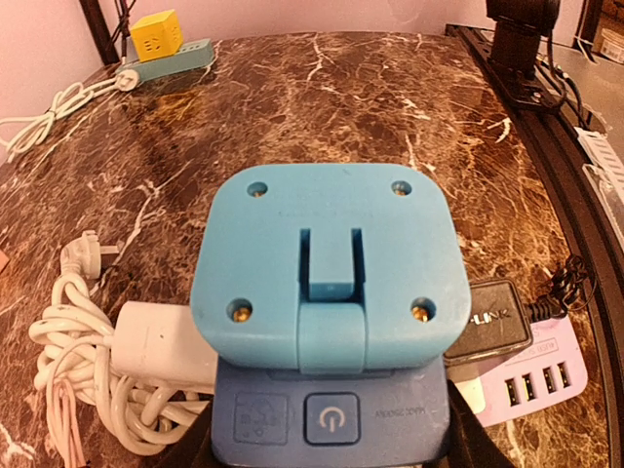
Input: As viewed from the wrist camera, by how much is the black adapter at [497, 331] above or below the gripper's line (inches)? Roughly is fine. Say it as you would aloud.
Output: Up by one inch.
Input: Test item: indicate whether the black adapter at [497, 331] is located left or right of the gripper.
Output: Right.
